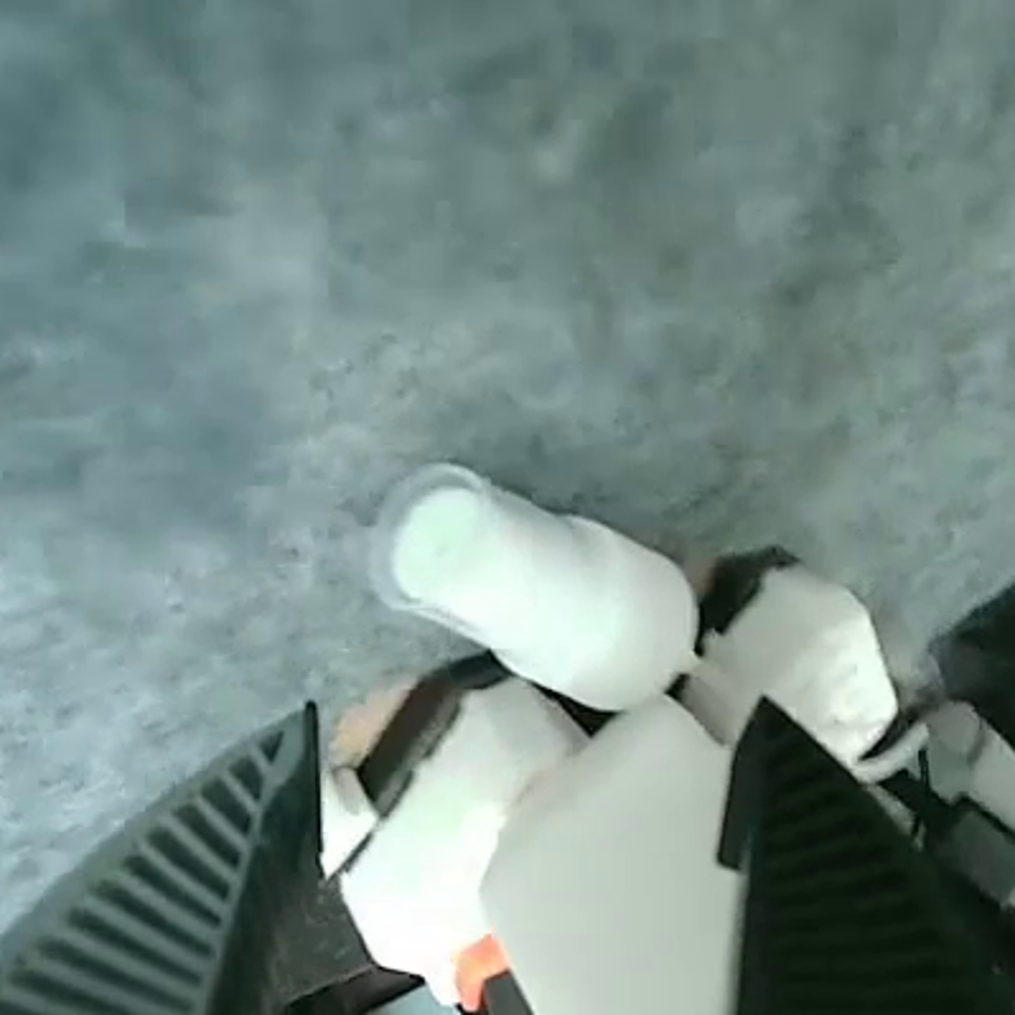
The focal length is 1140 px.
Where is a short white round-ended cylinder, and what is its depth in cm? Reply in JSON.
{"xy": [583, 609], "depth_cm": 15.1}
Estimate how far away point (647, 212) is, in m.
0.121
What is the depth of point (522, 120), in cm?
10.7
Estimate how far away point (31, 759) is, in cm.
14.1
